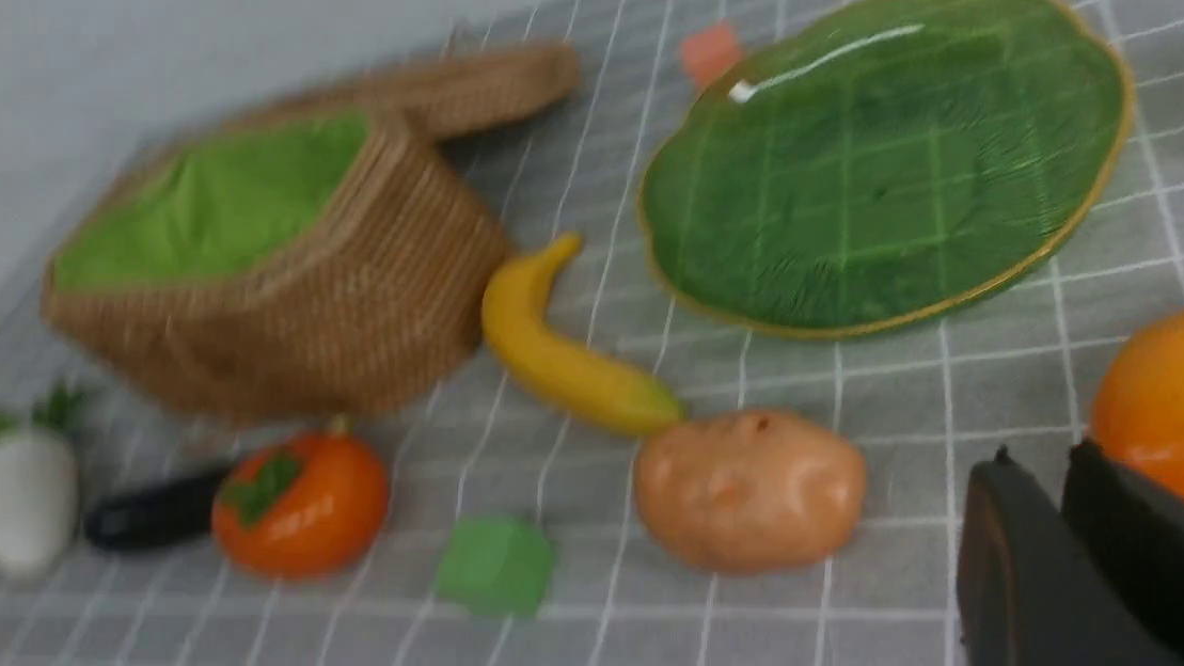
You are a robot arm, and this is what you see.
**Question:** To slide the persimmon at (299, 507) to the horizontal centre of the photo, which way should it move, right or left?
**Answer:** right

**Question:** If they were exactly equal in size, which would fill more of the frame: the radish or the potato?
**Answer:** the potato

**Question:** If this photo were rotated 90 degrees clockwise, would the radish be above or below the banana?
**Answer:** above

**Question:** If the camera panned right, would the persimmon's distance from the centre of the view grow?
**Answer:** yes

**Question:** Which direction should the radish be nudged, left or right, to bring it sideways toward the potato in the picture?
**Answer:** right

